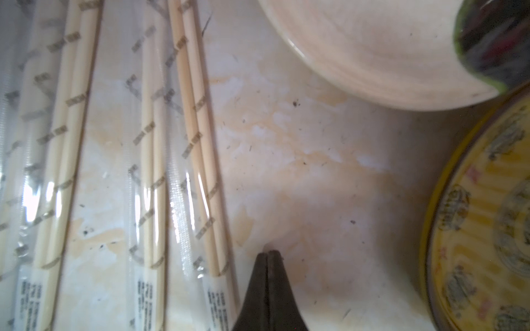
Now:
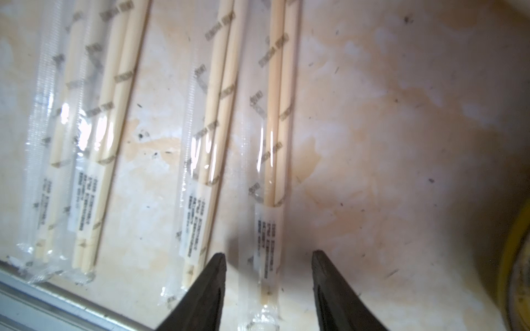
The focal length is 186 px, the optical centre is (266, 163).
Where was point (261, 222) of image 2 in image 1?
[210, 293]
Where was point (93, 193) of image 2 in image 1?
[38, 299]
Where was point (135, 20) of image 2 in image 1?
[70, 139]
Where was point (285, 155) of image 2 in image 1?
[220, 226]
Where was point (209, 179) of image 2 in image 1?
[154, 262]
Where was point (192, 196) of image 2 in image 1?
[140, 281]
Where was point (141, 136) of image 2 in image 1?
[85, 232]
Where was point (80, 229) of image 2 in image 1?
out of view
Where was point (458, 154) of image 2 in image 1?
[367, 196]
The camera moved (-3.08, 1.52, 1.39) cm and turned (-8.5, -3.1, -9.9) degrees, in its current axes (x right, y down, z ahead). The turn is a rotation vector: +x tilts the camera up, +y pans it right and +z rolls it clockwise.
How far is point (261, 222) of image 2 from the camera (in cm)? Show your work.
Match in image 1: (210, 293)
Lens distortion: small, but non-square pixels can throw off triangulation
Estimated depth ≈ 9.6 cm
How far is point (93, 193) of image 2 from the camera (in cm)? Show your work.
Match in image 1: (38, 299)
Lens distortion: small, but non-square pixels can throw off triangulation
Estimated depth ≈ 9.6 cm
